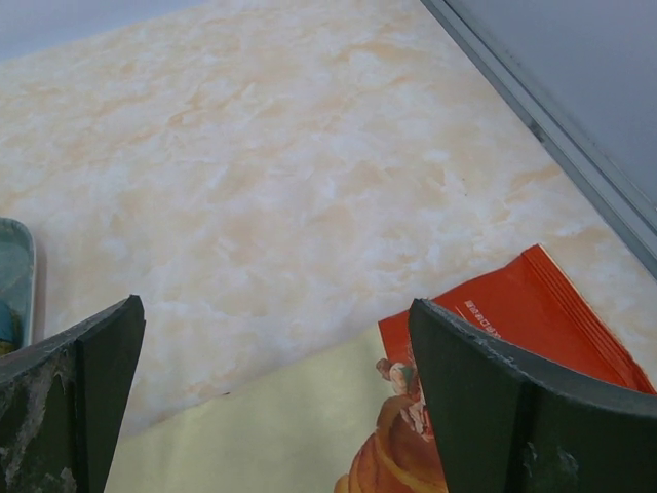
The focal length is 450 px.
Operator: Are the camera and point <333, 337> separated by more than 40 cm? Write 1 for yes and 0 for no.
Robot: 0
Operator: Are the camera and point <569, 379> separated by more than 20 cm? Write 1 for yes and 0 for no.
Robot: 0
Operator: Are the camera and point <549, 308> separated by more than 10 cm? Write 1 for yes and 0 for no.
Robot: 1
Operator: Are the camera and point <395, 50> separated by more than 30 cm? Write 1 for yes and 0 for no.
Robot: 1
